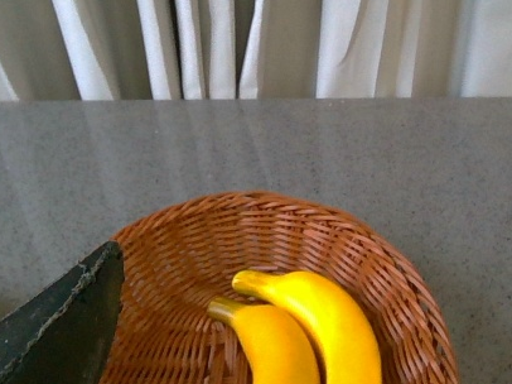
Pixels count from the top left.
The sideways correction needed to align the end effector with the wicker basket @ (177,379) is 8 cm left.
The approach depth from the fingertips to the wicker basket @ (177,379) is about 12 cm.
